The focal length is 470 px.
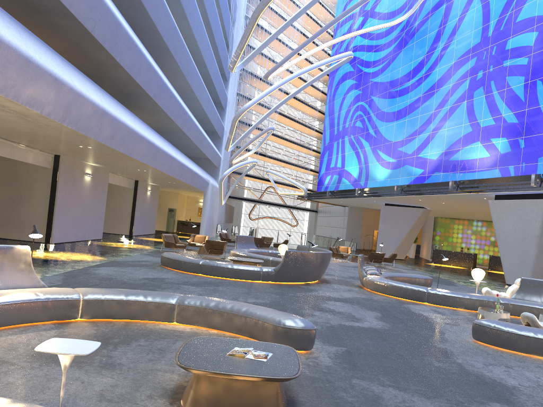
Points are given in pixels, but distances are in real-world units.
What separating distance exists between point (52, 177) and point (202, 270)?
8.64m

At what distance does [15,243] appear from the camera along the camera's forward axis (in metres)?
16.8

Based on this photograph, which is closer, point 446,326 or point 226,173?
point 446,326

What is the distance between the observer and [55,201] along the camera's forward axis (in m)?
18.1

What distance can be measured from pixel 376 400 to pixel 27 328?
4.46 meters

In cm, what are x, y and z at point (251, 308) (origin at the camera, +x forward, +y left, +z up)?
(689, 30, -131)

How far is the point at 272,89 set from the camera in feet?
86.8

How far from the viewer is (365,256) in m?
25.0

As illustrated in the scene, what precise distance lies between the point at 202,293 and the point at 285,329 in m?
4.40

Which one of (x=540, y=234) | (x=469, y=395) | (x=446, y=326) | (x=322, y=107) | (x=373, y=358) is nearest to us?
(x=469, y=395)

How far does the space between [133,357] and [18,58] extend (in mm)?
6011

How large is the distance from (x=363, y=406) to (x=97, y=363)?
2.81 m

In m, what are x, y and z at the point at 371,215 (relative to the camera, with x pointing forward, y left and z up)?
(49.78, -10.64, 0.38)

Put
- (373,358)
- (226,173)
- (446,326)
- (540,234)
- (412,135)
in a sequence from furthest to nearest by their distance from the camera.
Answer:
(226,173)
(412,135)
(540,234)
(446,326)
(373,358)

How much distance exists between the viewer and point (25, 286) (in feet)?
21.9

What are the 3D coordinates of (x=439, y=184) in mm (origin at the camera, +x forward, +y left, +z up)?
(24249, -8660, 1800)

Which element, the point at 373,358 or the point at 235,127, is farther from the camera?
the point at 235,127

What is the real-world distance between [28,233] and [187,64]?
10875 mm

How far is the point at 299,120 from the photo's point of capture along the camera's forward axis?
2251 inches

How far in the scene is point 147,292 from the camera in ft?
23.8

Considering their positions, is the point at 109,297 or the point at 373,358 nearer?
the point at 373,358

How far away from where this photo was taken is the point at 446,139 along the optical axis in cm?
2661

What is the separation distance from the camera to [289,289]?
12393mm
